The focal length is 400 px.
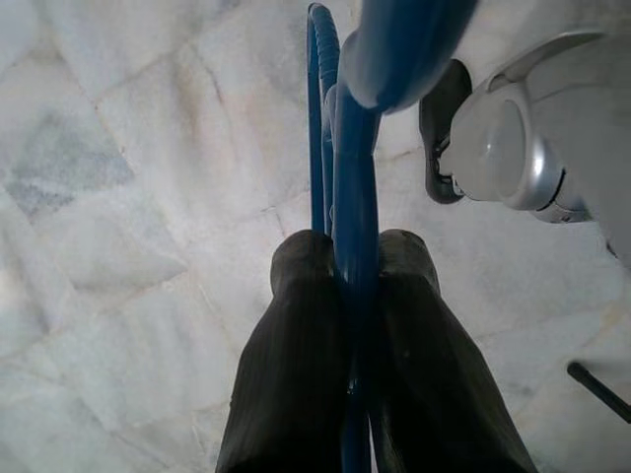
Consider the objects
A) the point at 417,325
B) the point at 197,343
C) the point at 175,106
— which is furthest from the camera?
the point at 197,343

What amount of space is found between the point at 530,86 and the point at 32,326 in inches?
36.72

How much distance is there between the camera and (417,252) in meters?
0.08

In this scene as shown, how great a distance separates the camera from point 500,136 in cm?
26.0

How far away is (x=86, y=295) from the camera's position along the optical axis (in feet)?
2.42

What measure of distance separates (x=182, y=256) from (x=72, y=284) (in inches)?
9.43

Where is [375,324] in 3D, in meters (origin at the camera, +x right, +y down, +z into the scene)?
(0.010, 0.015, 0.068)

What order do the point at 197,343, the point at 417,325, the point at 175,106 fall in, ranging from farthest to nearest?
1. the point at 197,343
2. the point at 175,106
3. the point at 417,325

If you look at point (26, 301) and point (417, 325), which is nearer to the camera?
point (417, 325)

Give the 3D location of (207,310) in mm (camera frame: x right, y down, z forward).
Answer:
(-193, 133, 704)

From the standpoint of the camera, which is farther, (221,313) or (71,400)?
(71,400)

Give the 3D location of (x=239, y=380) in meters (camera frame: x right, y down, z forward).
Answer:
(-0.012, 0.022, 0.061)

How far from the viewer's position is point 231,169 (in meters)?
0.62

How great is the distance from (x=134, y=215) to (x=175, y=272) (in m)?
0.12

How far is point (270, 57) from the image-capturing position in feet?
1.84

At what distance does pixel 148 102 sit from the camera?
60.5 centimetres

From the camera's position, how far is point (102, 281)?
72.2 centimetres

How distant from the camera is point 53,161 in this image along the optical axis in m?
0.67

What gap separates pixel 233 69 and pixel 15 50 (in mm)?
347

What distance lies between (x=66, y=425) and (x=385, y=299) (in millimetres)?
1056

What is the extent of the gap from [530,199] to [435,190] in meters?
0.34

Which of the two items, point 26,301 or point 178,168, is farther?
point 26,301

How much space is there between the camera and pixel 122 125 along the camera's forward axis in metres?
0.62
